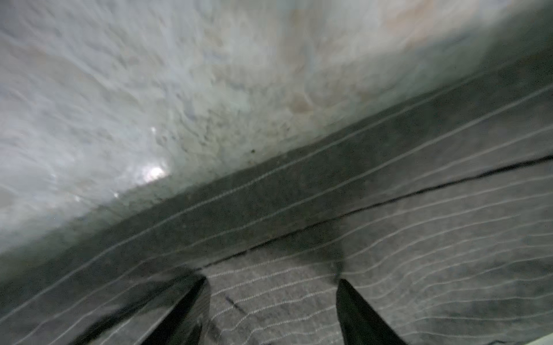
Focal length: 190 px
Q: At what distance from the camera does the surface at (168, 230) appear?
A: 7.9 cm.
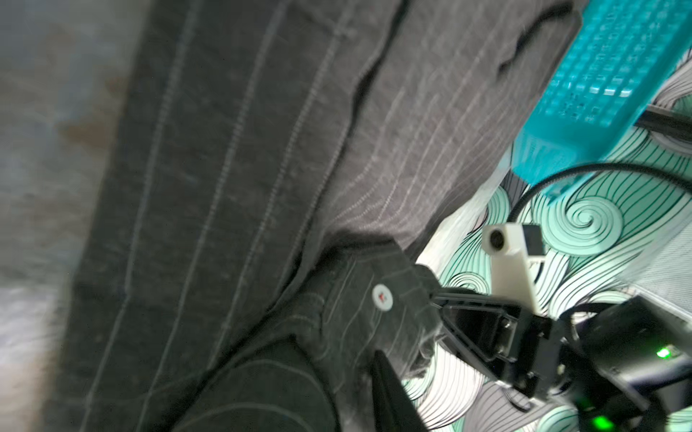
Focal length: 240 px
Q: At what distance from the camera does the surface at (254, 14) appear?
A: 4.4 cm.
